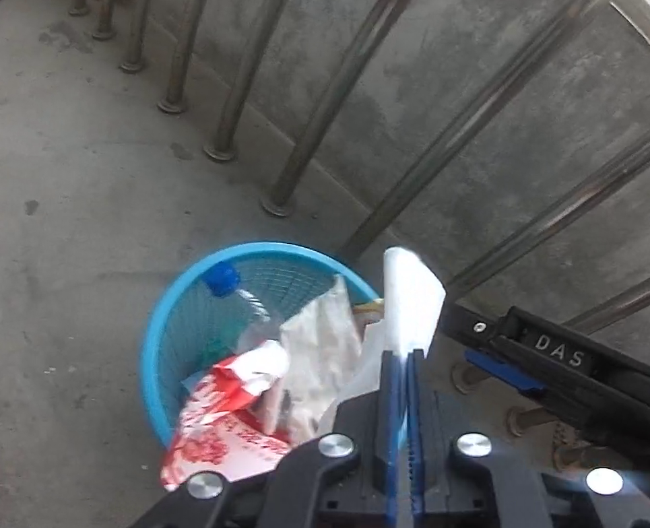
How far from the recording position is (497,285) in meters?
0.662

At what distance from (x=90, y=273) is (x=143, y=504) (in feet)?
1.007

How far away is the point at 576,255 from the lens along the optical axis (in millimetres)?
537

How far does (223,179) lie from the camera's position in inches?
26.01

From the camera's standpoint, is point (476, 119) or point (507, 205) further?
point (507, 205)

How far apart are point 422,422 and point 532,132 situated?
0.513m

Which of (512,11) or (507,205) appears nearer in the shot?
(512,11)

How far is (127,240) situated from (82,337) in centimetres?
15.6

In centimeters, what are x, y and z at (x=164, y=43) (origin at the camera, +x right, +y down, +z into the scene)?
(-36.2, -46.2, 74.9)

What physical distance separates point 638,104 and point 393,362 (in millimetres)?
485

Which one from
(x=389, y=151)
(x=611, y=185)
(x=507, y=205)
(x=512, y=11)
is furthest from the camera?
(x=389, y=151)

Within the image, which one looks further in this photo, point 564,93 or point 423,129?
point 423,129

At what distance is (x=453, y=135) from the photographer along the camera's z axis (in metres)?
0.411

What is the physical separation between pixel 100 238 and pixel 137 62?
38.5 cm

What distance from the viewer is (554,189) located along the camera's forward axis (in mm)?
507

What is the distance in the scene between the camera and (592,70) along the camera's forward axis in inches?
14.94

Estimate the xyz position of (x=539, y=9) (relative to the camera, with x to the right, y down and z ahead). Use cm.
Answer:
(24.1, -30.8, 37.4)

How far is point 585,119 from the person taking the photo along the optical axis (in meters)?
0.422

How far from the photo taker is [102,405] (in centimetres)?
44.3

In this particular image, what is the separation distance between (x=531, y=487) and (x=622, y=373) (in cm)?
8.7

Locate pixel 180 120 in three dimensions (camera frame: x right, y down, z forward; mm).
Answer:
(-267, -254, 683)

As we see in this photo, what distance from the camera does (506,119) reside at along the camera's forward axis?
0.492 meters

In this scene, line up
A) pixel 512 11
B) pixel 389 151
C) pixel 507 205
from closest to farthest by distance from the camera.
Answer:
pixel 512 11 < pixel 507 205 < pixel 389 151
